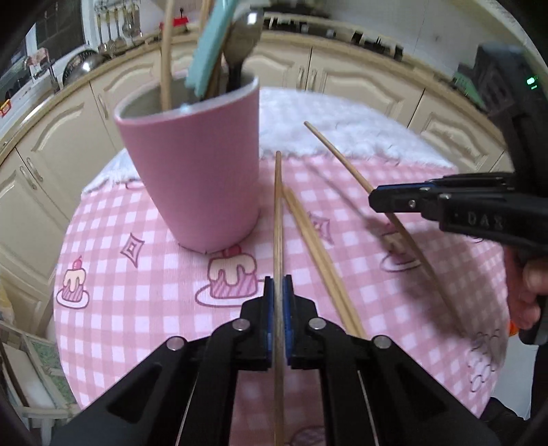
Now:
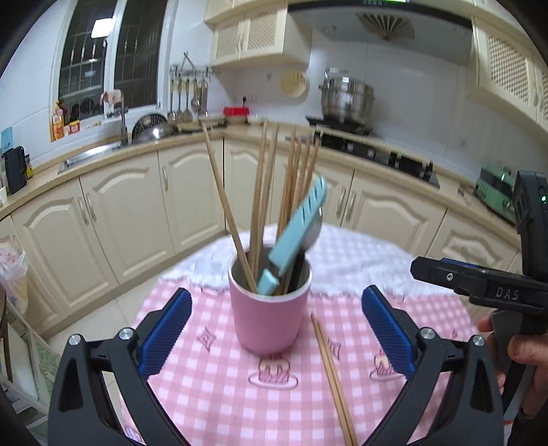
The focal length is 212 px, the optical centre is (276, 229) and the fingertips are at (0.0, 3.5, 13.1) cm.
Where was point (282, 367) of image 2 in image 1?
[245, 267]
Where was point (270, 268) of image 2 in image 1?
[188, 99]
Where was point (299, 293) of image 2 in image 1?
[239, 94]
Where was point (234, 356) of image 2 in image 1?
[171, 266]
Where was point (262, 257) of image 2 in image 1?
[176, 88]
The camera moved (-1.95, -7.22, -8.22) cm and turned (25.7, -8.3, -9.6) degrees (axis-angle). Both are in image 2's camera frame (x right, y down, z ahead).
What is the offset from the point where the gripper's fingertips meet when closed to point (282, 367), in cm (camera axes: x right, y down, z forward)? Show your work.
Match in image 1: (245, 267)
Lens distortion: too large to triangulate
Depth ≈ 20.8 cm
Right of the camera ≈ 0.8 cm
Down from the camera ≈ 16.0 cm
Offset = (right, down, depth) - fingertips = (0.8, 16.0, 20.8) - (0.0, 3.5, 13.1) = (0.8, 12.5, 7.7) cm
Between the fingers? no
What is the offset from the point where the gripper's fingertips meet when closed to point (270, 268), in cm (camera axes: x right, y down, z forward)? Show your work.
Match in image 1: (188, 99)
Lens distortion: too large to triangulate
Depth ≈ 22.3 cm
Right of the camera = (x - centre x) · depth / focal length = (270 - 276) · 22.3 / 212 = -0.6 cm
Down from the camera = (y - centre y) · depth / focal length = (268 - 229) · 22.3 / 212 = 4.1 cm
Offset = (right, down, depth) - fingertips = (-0.6, 4.1, 22.3) - (0.0, 3.5, 13.1) = (-0.6, 0.6, 9.2) cm
Between the fingers? no
